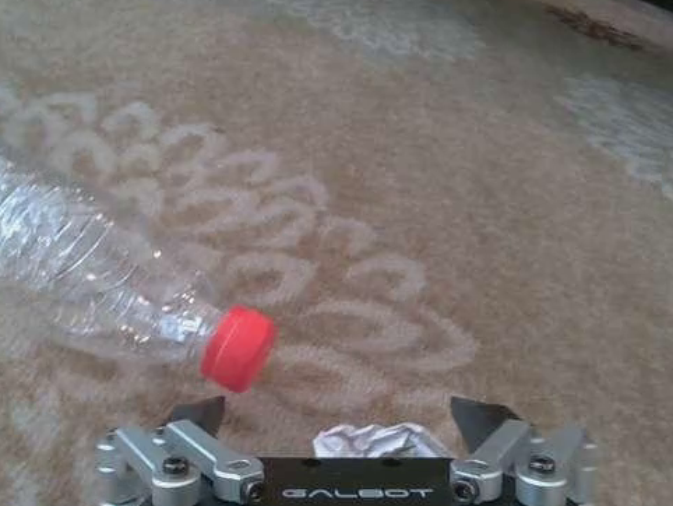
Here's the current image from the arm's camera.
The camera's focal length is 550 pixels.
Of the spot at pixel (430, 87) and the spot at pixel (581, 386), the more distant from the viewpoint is the spot at pixel (430, 87).
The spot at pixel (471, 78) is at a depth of 64.5 cm.
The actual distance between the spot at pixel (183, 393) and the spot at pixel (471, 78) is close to 54.1 cm.
